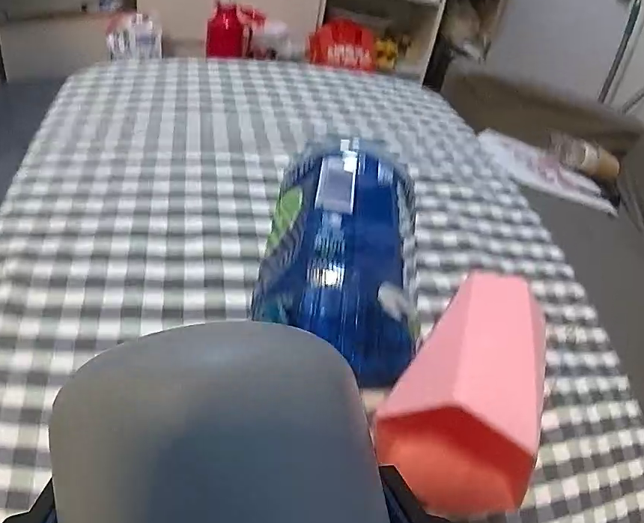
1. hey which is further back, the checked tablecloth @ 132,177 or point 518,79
Point 518,79
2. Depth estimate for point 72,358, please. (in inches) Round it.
7 in
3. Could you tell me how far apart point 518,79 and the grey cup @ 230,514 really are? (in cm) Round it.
107 cm
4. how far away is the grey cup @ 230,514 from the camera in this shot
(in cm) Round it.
6 cm
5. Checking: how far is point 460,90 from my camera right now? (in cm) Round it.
93 cm
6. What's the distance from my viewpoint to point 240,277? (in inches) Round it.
9 in
